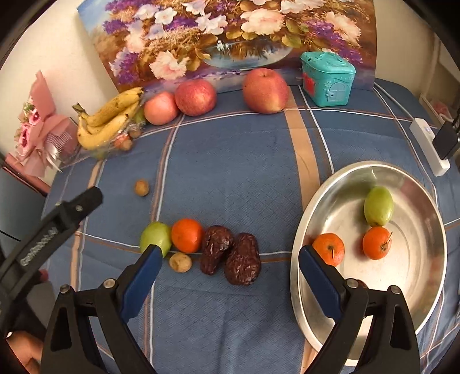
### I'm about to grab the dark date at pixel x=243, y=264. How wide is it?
3.2cm

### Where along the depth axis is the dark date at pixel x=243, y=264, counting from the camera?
15.6cm

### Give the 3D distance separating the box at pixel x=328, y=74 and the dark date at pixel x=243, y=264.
27.8cm

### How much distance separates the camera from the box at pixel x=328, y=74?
18.2cm

